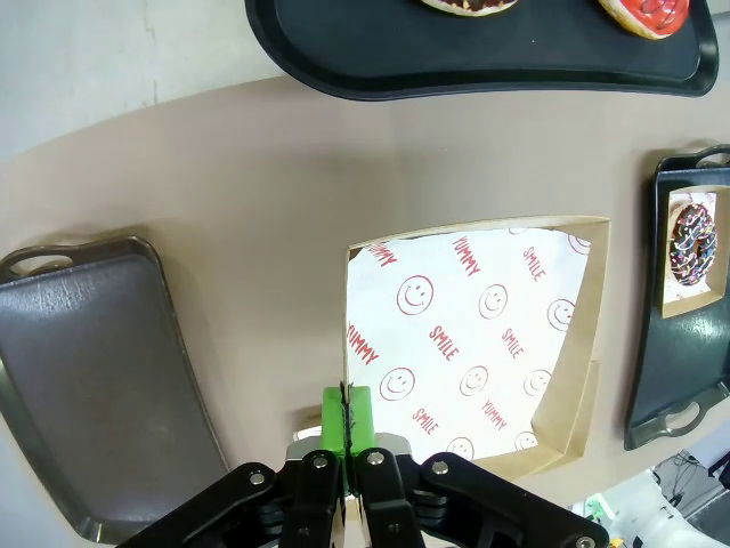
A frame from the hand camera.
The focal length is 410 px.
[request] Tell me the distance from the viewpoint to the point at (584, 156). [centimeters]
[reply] 35.7
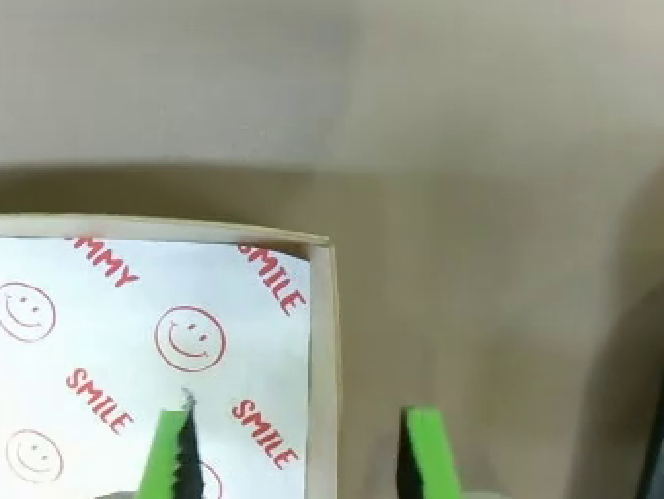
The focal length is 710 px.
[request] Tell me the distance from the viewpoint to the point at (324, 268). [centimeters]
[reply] 15.1
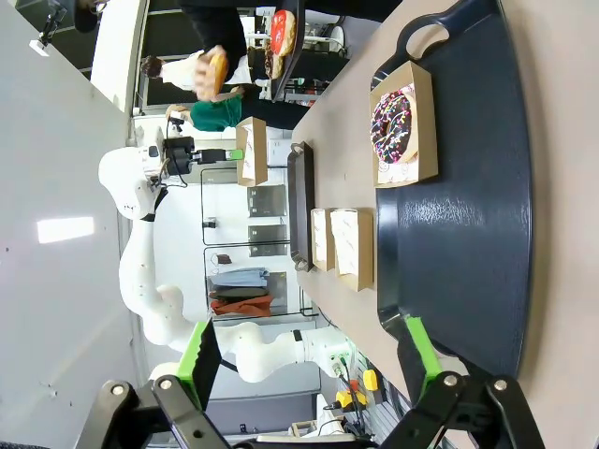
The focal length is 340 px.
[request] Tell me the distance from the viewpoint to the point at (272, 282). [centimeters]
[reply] 467.8
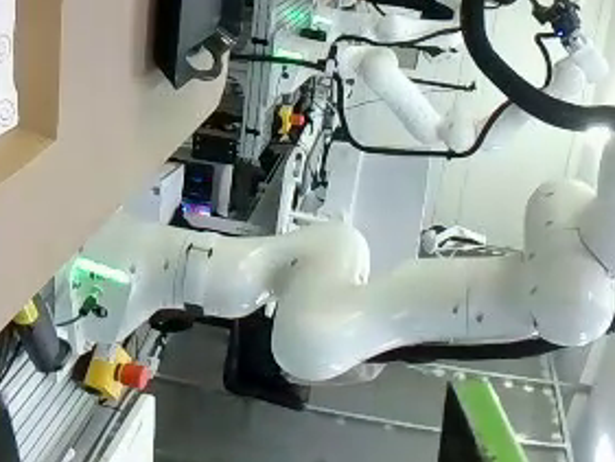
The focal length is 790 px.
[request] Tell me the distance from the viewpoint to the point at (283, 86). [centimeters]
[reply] 271.0
